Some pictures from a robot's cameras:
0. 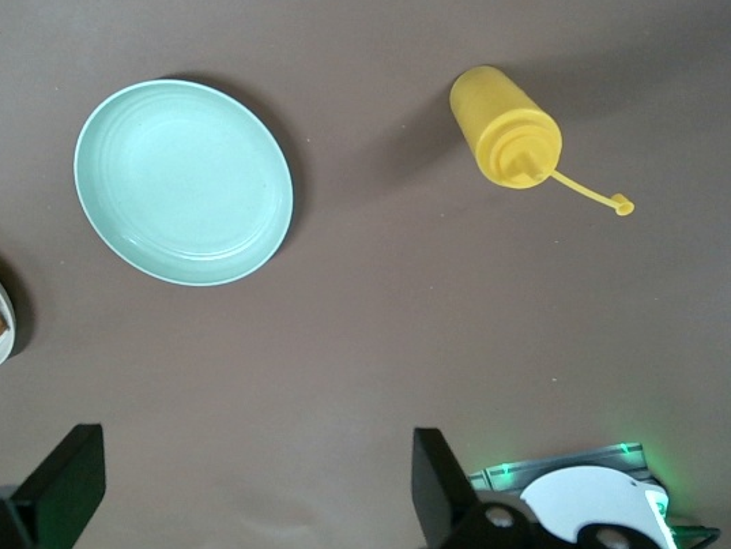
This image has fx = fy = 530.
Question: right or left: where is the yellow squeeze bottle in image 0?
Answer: right

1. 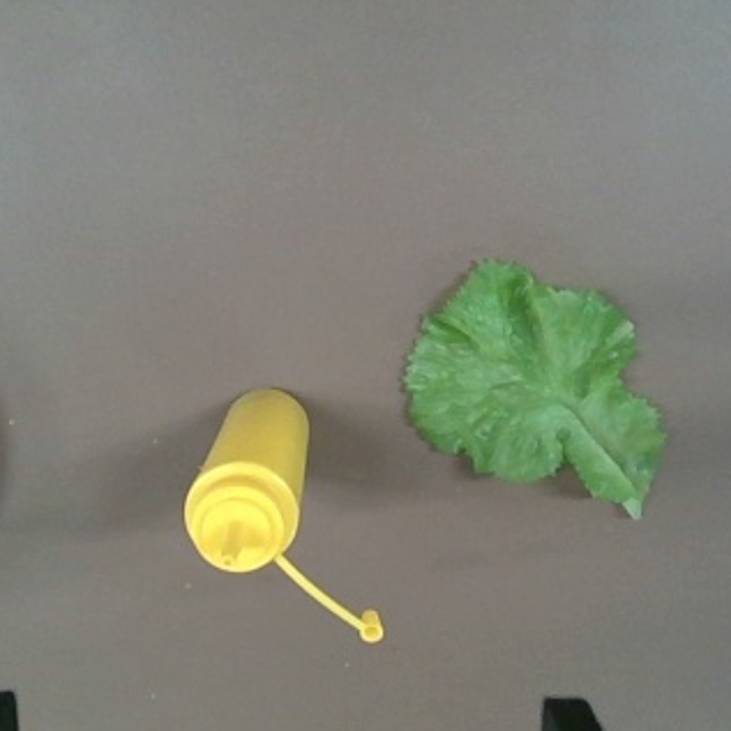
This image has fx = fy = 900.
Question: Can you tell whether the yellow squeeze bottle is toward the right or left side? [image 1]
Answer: left

